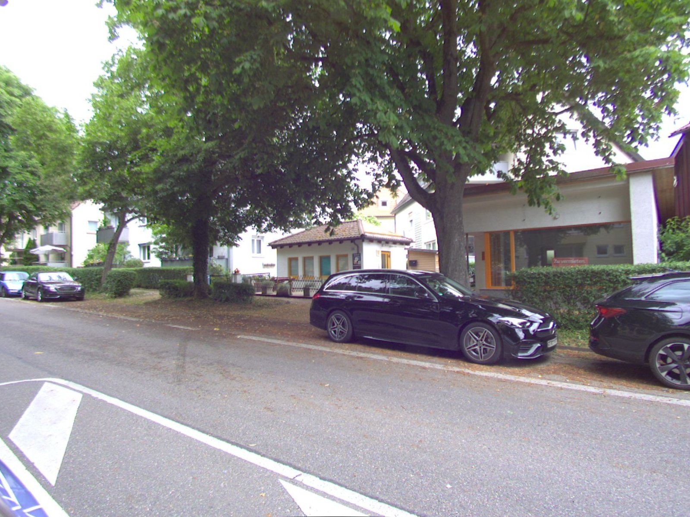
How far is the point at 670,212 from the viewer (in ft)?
50.1

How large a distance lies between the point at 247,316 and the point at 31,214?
3214cm

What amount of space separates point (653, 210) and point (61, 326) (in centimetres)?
1599

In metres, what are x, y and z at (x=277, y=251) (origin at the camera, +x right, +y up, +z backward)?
(-3.86, 0.38, -24.62)

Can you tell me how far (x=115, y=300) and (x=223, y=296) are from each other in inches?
346

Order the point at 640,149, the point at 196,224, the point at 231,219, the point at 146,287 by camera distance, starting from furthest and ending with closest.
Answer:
the point at 146,287
the point at 231,219
the point at 196,224
the point at 640,149

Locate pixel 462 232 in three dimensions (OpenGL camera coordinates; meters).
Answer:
(2.73, 0.58, -10.07)

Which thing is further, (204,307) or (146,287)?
(146,287)

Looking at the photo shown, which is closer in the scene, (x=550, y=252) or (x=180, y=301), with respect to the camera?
(x=180, y=301)

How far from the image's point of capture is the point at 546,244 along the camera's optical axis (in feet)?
60.1

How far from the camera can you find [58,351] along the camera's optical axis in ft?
25.0

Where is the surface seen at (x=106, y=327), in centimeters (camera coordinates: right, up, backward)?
(-608, -171, -1088)

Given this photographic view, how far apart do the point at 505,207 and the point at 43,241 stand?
4653 centimetres

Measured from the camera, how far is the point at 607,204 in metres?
12.8

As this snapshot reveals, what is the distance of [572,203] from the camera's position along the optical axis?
43.6 ft

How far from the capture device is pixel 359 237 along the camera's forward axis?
2074 cm

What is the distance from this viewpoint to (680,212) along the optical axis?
16064mm

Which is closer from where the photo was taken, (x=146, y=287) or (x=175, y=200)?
(x=175, y=200)

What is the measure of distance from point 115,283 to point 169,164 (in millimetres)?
11004

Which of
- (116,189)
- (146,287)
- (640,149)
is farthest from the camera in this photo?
(146,287)

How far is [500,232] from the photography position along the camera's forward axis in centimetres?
1466

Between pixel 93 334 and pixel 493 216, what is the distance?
12286mm

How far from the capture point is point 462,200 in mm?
10148
